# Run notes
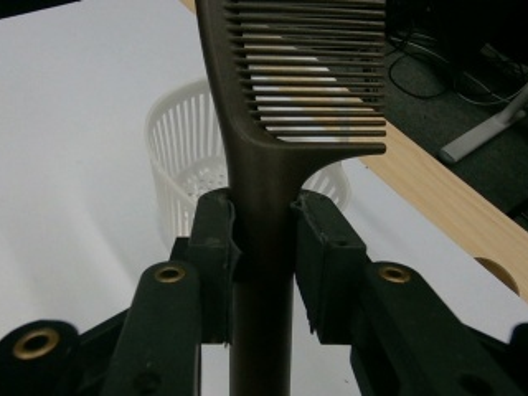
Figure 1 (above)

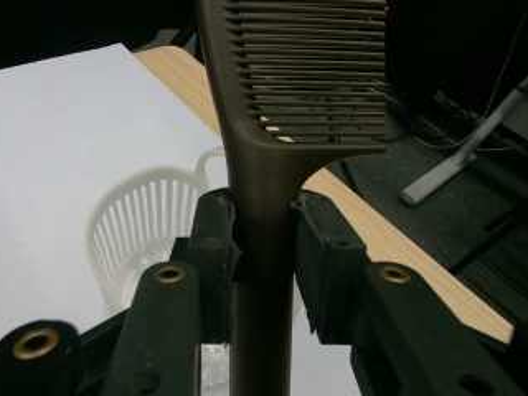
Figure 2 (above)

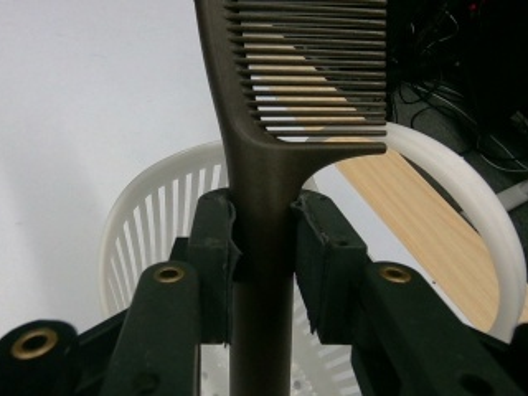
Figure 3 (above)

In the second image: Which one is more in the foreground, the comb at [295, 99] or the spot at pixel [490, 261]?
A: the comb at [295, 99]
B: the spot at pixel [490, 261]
A

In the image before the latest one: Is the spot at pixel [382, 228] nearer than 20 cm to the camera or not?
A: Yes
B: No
B

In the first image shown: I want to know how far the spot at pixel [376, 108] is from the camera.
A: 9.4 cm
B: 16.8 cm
A

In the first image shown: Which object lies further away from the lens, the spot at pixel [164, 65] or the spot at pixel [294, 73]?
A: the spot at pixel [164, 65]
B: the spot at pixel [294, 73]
A

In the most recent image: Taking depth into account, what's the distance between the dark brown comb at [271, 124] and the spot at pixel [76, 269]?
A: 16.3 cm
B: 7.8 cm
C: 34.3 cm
A

